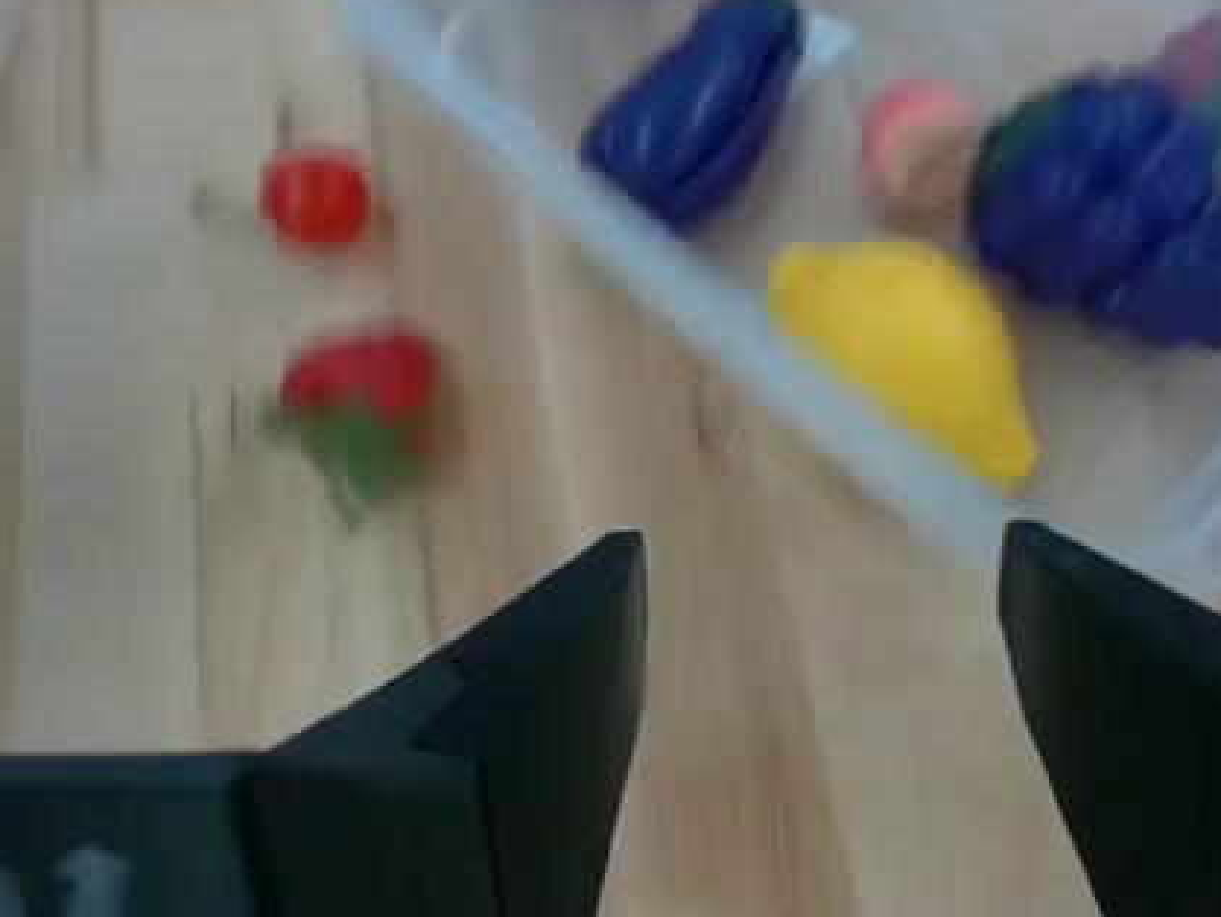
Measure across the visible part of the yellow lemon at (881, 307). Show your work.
Actual span ~ 5.4 cm
Opposite edges: (797, 246), (1024, 411)
Apparent span = sqrt((1024 - 797)**2 + (411 - 246)**2) = 281 px
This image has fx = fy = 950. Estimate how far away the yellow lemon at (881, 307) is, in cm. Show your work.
Distance from the camera = focal length * actual span / apparent span = 950 * 5.4 / 281 = 18.3 cm
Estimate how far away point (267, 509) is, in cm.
22.0
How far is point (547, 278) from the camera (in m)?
0.232
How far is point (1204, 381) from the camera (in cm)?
20.8
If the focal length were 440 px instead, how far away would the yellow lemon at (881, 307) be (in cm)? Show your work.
Distance from the camera = focal length * actual span / apparent span = 440 * 5.4 / 281 = 8.5 cm
